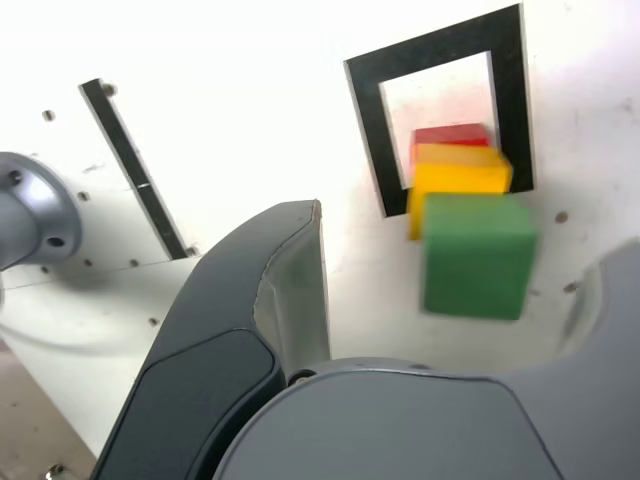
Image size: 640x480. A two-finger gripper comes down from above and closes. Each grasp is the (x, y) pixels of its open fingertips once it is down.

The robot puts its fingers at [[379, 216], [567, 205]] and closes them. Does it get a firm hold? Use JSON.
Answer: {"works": true}

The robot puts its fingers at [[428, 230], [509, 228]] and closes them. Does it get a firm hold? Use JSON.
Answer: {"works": false, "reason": "too_narrow"}

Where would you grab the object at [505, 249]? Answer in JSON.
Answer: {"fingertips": [[395, 230], [547, 228]]}

